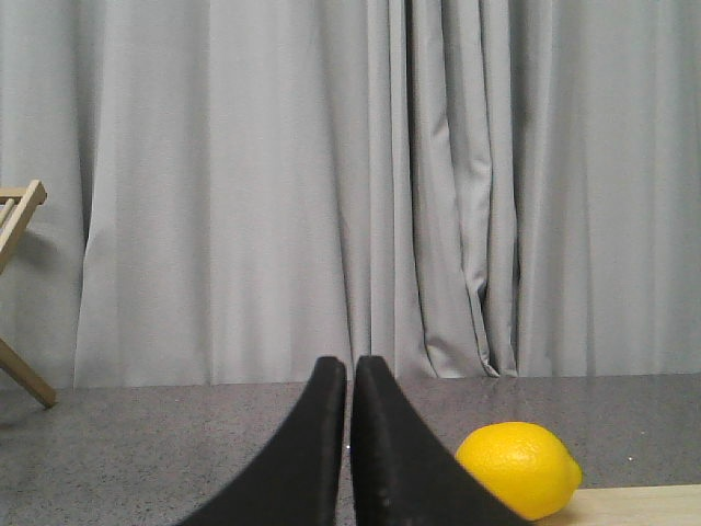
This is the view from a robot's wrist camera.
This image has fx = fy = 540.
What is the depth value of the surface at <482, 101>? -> The camera is 72.1 cm from the surface at <482, 101>.
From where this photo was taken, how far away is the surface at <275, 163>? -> 72.5 cm, roughly.
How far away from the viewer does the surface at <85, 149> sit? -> I'd estimate 71.4 cm.
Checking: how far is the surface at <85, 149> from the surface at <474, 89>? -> ~51.8 cm
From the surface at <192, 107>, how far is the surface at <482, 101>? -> Roughly 38.6 cm in a straight line.
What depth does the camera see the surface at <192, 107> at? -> Roughly 72.0 cm.
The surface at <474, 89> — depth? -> I'd say 72.1 cm.
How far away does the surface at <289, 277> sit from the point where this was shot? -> 72.9 cm or so.
